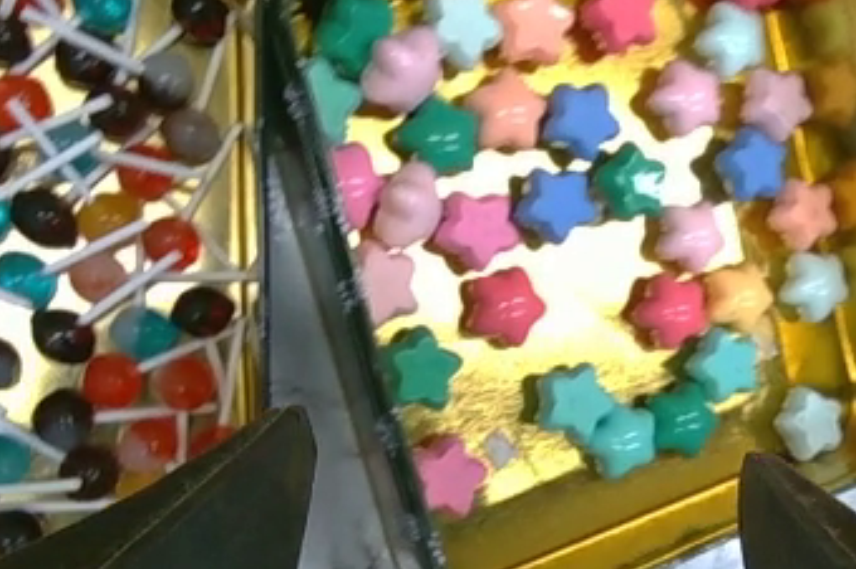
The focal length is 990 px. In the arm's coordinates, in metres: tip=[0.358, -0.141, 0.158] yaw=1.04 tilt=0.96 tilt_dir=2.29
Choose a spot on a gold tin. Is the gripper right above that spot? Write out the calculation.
Gold tin: pixel (557, 532)
Going straight down, the gripper lands at: (332, 429)
Error right in the image ≈ 0.069 m
Error up in the image ≈ -0.034 m
Image right, in the arm's axes = (cos(yaw), sin(yaw)) = (cos(1.04), sin(1.04)) = (0.506, 0.862)
Image up, in the arm's axes = (-sin(yaw), cos(yaw)) = (-0.862, 0.506)
Move = error right × image right + error up × image up = 0.069 × (0.506, 0.862) + (-0.034) × (-0.862, 0.506) = (0.064, 0.042) m
Target = tip + move = (0.358, -0.141) + (0.064, 0.042) = (0.422, -0.099) m
Length of the move = √(0.064² + 0.042²) = 0.077 m
Lined up (within 0.02 m)? 0.077 ≥ 0.02, so no
